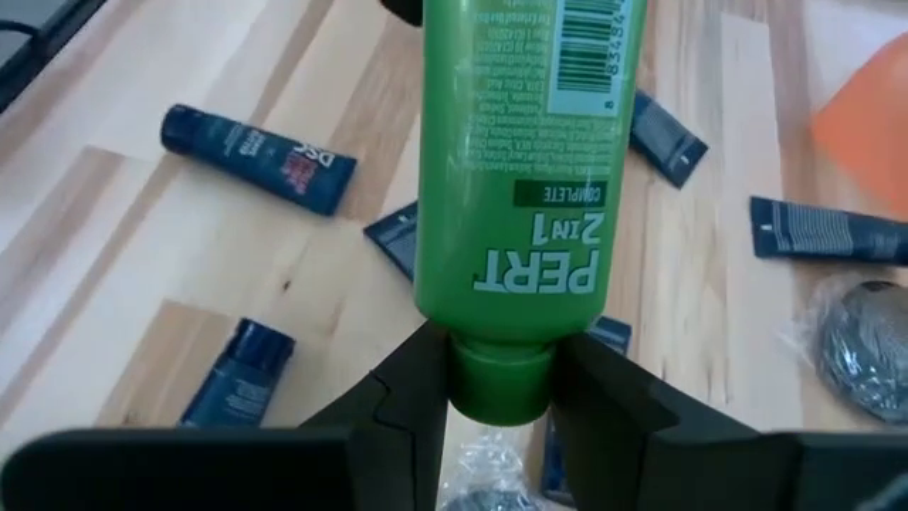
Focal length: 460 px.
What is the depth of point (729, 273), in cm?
29.2
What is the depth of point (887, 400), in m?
0.256
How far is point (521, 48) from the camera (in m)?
0.070
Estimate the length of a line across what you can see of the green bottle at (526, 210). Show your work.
Real size ≈ 3.5 cm
Edges: (419, 207), (616, 214)
Size in the image = √((616 − 419)² + (214 − 207)²) = 197 px
